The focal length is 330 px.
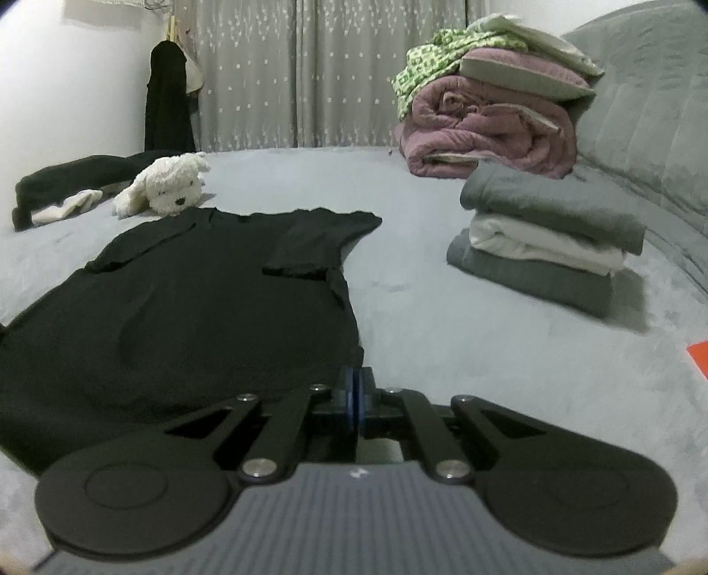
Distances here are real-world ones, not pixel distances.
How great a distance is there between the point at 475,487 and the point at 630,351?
29.4 cm

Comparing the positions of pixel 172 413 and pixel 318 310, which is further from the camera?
pixel 318 310

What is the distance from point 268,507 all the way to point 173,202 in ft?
2.240

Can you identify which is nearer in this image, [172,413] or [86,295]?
[172,413]

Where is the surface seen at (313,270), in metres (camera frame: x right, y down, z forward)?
(-0.045, -0.024, 0.347)

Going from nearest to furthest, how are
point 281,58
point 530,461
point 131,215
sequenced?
point 530,461
point 131,215
point 281,58

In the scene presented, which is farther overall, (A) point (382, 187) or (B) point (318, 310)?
(A) point (382, 187)

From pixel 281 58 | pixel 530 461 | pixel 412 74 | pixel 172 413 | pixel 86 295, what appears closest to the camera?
pixel 530 461

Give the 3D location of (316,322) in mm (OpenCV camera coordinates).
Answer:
(-34, 25, 276)

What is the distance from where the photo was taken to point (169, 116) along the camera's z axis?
78.65 inches

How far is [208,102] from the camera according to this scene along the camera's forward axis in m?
2.142

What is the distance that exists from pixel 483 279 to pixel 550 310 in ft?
0.279

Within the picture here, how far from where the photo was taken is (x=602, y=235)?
0.804ft

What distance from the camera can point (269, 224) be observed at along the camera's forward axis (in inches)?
19.15

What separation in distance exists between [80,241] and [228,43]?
235.1cm

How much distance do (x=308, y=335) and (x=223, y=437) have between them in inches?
7.72

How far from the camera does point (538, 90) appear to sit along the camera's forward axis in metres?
0.696

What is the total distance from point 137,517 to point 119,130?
2.691 metres

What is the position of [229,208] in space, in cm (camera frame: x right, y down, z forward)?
(-24.5, -16.4, 58.9)

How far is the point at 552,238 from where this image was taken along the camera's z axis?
28.4 centimetres

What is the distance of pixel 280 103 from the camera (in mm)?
2135

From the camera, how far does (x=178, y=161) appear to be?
567 mm

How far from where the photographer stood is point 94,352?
0.227 m
